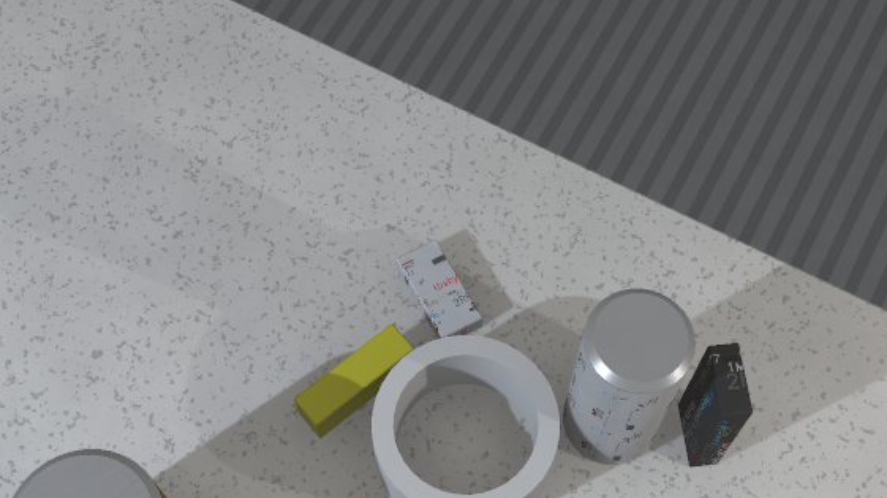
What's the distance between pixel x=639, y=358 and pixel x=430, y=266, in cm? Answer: 18.4
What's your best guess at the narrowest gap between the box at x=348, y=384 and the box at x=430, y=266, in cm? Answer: 1.8
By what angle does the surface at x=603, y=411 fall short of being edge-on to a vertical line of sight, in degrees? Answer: 0
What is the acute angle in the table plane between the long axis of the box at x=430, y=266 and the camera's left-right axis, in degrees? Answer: 61
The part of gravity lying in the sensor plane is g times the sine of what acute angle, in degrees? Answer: 24
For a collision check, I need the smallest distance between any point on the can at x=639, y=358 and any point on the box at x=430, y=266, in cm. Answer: 6.4
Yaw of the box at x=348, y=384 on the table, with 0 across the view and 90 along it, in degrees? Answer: 40
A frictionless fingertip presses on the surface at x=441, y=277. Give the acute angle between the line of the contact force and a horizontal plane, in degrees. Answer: 90
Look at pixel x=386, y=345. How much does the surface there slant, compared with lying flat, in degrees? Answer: 0
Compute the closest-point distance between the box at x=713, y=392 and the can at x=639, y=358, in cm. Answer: 1.3
